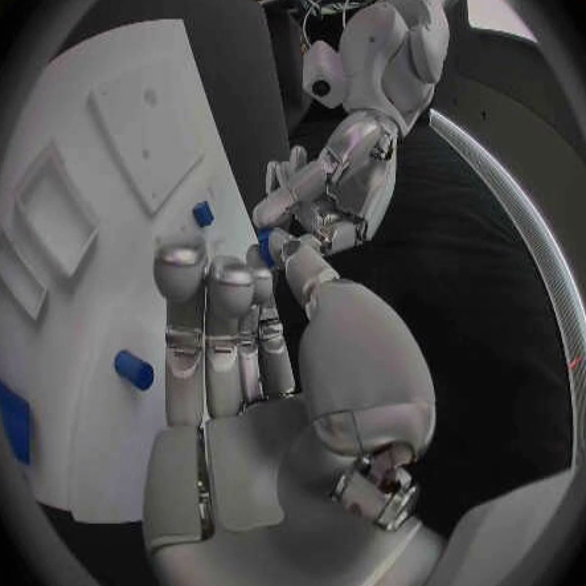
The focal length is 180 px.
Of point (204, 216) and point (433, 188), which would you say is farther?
point (433, 188)

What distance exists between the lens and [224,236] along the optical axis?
0.817 feet

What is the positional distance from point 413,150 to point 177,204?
75.97 inches

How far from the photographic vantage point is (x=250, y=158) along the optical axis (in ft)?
1.04

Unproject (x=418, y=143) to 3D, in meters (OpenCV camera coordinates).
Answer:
(1.272, -1.221, 1.297)

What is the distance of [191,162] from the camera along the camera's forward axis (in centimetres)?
17.3

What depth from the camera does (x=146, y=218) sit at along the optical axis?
12.8 centimetres

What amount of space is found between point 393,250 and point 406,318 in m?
0.30

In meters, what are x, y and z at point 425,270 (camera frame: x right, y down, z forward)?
(0.635, -0.086, 0.717)

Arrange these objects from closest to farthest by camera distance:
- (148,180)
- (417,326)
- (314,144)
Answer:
(148,180) → (417,326) → (314,144)

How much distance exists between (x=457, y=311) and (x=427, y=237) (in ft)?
1.22

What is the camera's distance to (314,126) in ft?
5.37

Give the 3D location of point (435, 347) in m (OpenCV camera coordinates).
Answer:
(0.565, 0.174, 0.561)

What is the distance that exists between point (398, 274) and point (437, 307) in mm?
215

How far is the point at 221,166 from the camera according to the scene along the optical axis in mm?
232

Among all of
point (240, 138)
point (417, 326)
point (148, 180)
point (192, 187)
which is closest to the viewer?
point (148, 180)

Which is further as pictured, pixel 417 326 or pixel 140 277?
pixel 417 326

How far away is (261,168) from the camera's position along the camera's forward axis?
36.4 centimetres

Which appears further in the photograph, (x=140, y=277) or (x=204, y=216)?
(x=204, y=216)

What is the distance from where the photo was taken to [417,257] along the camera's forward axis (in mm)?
758

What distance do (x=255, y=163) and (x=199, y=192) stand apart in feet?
0.63

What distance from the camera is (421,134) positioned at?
55.40 inches

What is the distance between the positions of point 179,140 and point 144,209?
0.08 m
